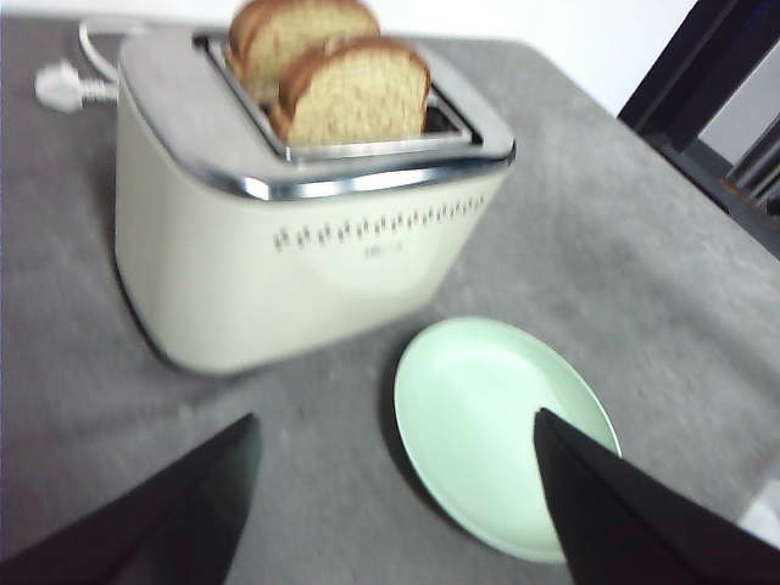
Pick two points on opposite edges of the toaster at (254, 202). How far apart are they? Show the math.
True span ~ 25.5 cm
Edge pixels: (116, 198), (483, 211)
Span in pixels = sqrt((483 - 116)**2 + (211 - 198)**2) = 367 px
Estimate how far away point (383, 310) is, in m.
0.444
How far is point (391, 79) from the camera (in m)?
0.334
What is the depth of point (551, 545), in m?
0.388
